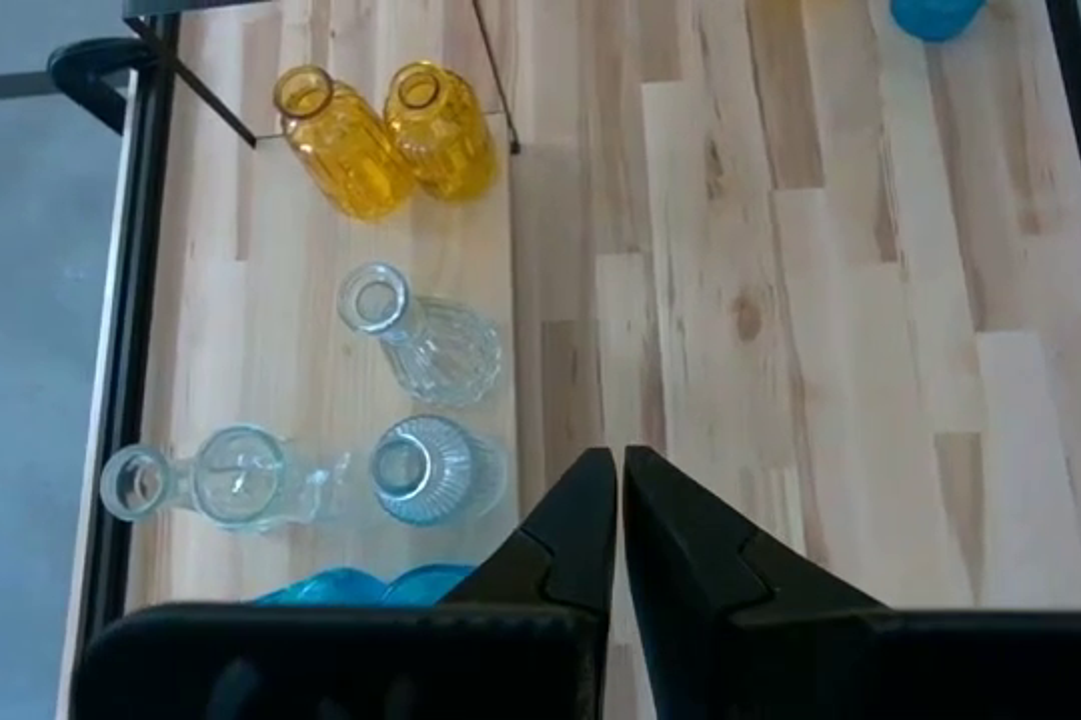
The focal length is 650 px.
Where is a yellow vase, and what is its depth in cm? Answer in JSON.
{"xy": [331, 123], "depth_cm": 37.9}
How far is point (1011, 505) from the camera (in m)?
0.428
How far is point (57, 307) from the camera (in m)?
1.504
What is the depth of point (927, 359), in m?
0.453
